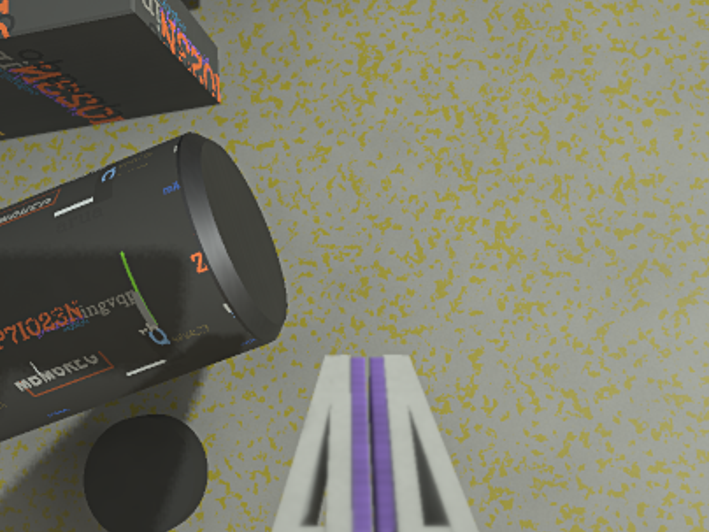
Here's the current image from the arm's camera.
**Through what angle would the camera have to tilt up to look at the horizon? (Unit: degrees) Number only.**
77

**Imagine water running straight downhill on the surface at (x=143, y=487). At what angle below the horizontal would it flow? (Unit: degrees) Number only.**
0

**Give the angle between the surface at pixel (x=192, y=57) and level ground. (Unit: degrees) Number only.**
90

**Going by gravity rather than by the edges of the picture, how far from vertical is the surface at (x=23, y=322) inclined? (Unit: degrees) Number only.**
71

